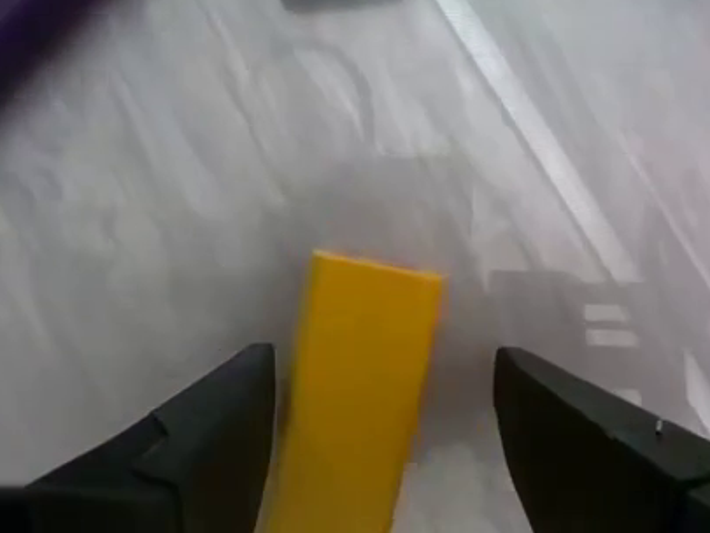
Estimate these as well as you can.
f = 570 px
depth of the point at (25, 34) ~10.5 cm
How much is the distance from the point at (553, 220) to the yellow block at (351, 397)? ~5.3 cm
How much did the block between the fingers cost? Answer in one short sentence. The photo doesn't show what the block cost, so I can't tell.
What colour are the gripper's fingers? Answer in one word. Black
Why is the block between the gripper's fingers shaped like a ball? It isn't a ball; it is a long shape with flat sides and straight edges.
Where along the depth axis is the yellow block at (351, 397), counting from the camera? ~10.3 cm
In this picture, how far from the camera is the point at (647, 272)? ~11.4 cm
